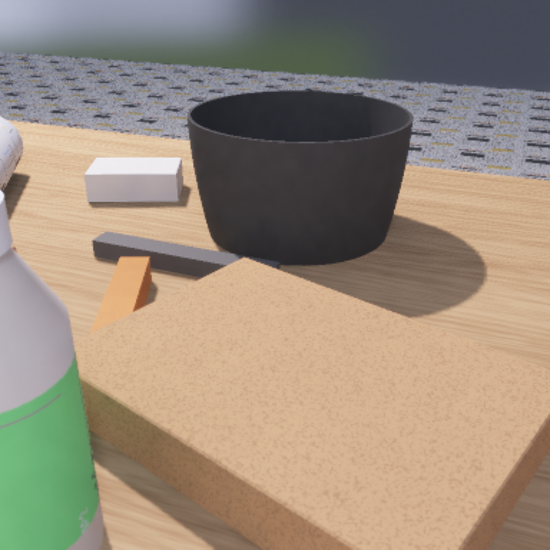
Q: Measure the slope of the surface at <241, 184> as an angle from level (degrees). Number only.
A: 84
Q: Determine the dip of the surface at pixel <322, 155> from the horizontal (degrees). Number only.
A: 88
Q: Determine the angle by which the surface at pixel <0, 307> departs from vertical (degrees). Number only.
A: 28
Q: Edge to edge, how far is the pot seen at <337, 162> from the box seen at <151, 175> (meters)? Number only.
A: 0.037
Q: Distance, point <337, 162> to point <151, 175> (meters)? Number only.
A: 0.187
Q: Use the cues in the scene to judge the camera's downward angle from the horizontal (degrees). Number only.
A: 27
